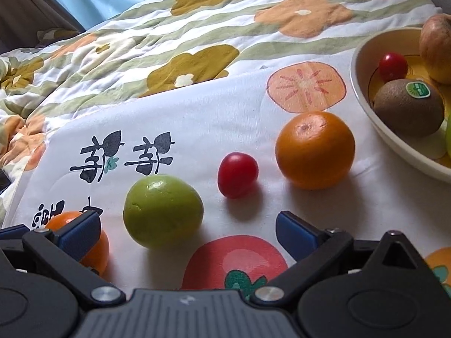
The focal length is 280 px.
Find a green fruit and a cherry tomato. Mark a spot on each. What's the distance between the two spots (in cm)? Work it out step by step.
Green fruit: pixel (163, 211), depth ≈ 17.7 cm
Cherry tomato: pixel (238, 171), depth ≈ 20.1 cm
Difference across the image ≈ 5.8 cm
Depth difference = 20.1 - 17.7 = 2.4 cm
Total distance = √(difference across the image² + depth difference²) = √(5.8² + 2.4²) = 6.3 cm
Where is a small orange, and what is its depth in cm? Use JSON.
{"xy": [314, 149], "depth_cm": 16.8}
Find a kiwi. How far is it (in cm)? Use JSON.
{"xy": [410, 107], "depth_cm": 15.5}
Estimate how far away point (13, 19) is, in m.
1.329
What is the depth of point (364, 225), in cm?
15.7
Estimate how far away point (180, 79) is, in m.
0.680
